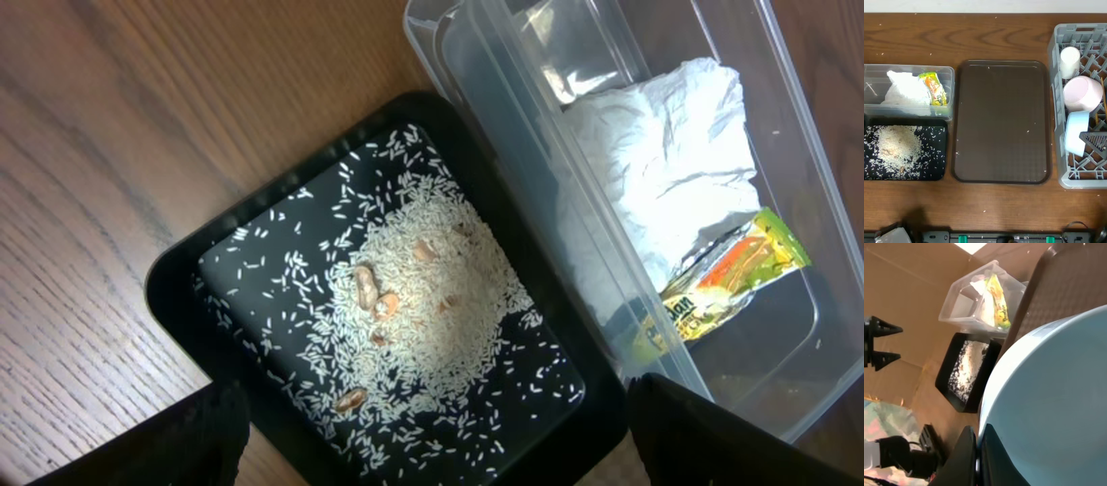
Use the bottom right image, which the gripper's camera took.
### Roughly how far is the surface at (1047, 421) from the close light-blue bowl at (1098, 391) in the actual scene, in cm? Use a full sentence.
The 3D distance between the surface at (1047, 421) and the close light-blue bowl at (1098, 391) comes to 3.5 cm.

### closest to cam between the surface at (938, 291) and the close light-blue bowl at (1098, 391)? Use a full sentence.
When the surface at (938, 291) and the close light-blue bowl at (1098, 391) are compared by distance to the camera, the closer is the close light-blue bowl at (1098, 391).

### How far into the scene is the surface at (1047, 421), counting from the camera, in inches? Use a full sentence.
The depth of the surface at (1047, 421) is 5.5 in.

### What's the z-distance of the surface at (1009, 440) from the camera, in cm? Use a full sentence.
The surface at (1009, 440) is at a depth of 13.2 cm.

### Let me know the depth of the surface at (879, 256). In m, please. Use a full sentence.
Measured from the camera, the surface at (879, 256) is 0.910 m away.

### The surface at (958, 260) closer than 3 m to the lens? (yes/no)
Yes

